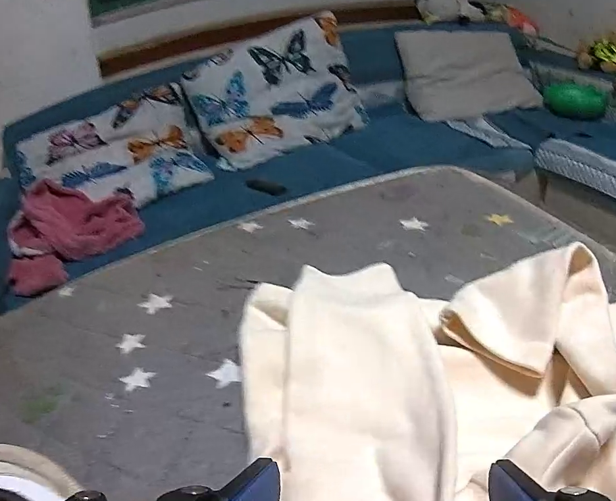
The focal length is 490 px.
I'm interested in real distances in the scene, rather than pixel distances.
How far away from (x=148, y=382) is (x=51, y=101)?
1.718 meters

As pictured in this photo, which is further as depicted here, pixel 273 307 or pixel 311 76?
pixel 311 76

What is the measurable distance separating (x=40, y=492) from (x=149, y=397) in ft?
0.345

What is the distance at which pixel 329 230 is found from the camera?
1.584 feet

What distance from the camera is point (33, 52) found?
1.533 metres

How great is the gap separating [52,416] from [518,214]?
0.465 m

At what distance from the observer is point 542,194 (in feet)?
5.248

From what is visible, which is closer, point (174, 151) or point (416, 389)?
point (416, 389)

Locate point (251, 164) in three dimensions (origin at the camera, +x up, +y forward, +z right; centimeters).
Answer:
(29.1, 163.4, -19.5)

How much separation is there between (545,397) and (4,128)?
190.3cm

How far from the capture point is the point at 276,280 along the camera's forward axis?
42.1 cm

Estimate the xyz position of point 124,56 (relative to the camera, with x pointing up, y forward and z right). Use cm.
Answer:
(82.5, 181.8, -76.9)

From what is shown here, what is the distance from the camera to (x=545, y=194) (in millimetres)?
1587

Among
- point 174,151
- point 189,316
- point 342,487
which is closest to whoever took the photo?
point 342,487

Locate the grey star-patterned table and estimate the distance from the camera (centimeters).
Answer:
(173, 361), 34.9 centimeters

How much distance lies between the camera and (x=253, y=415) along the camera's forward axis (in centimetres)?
27.5

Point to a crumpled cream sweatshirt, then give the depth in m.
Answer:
(423, 407), 0.241 m

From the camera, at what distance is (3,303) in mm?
1043

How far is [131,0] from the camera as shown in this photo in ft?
7.059
